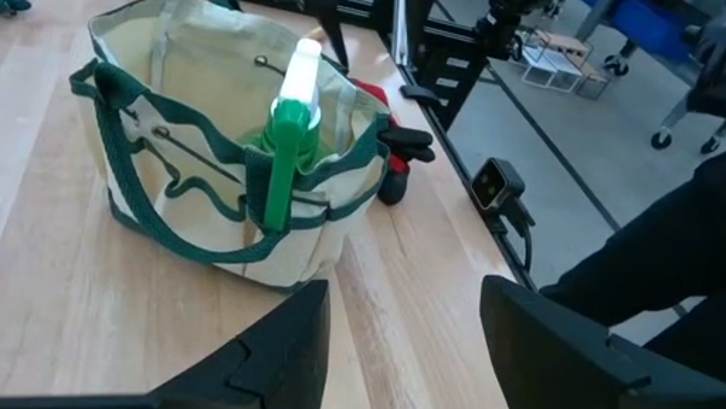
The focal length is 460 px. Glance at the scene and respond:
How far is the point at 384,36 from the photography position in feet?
2.605

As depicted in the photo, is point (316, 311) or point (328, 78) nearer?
point (316, 311)

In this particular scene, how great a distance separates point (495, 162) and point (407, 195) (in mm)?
100

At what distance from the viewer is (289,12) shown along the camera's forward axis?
0.736m

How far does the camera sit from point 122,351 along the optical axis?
0.912 ft

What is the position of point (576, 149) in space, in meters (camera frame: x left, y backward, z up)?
(-1.371, -2.955, 0.350)

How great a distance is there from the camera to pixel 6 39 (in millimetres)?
457

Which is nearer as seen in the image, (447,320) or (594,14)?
(447,320)

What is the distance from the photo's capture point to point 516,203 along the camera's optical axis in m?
0.472

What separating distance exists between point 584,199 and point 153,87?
2573 millimetres

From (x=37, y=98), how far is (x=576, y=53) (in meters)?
4.093

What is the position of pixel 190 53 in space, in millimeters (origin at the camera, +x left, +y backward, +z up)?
(129, -342, 113)

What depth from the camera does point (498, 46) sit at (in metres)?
0.895

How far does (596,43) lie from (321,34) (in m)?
4.118

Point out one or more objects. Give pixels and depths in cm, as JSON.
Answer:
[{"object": "green spray bottle", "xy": [285, 138], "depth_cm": 19.9}]

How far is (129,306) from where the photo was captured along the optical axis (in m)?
0.300

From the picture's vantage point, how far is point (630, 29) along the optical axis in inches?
141.94

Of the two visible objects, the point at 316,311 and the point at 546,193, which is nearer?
the point at 316,311
